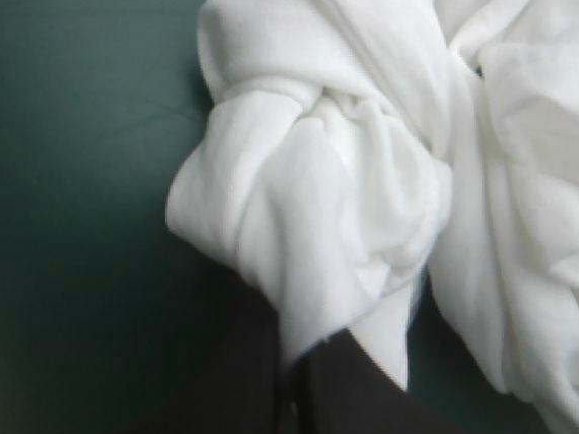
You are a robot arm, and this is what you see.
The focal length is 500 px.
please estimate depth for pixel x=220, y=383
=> 7.7 centimeters
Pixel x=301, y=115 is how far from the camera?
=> 11.7 centimeters
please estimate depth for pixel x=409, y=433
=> 6.4 centimeters
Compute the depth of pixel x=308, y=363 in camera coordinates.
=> 8.4 centimeters
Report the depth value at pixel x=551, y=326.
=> 12.5 centimeters
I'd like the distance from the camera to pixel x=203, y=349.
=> 15.0 centimeters
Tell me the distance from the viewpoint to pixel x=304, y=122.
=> 11.3 centimeters
